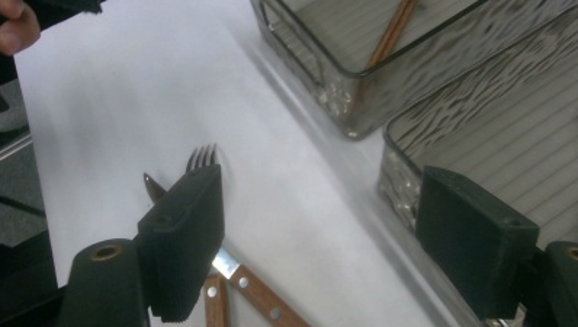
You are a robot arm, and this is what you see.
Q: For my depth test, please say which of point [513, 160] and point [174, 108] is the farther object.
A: point [174, 108]
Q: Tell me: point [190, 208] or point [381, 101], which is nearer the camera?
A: point [190, 208]
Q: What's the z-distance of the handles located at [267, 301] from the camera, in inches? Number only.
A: 7.5
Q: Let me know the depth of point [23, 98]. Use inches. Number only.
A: 12.5
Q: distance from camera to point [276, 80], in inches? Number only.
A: 10.8
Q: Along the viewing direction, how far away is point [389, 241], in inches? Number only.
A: 8.0
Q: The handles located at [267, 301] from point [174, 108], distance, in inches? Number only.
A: 7.2
